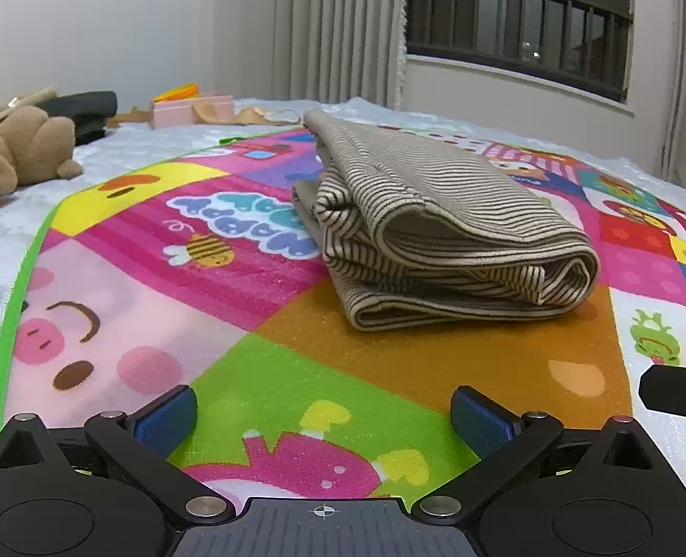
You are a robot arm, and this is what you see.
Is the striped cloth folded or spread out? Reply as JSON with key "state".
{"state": "folded"}
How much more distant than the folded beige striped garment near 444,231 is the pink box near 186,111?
63.9 centimeters
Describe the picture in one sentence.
A robot gripper faces a beige striped cloth on a colourful cartoon-patterned mat, with a brown plush toy, a pink box and a window with bars in the background.
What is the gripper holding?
Nothing
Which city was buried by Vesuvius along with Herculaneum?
Pompeii
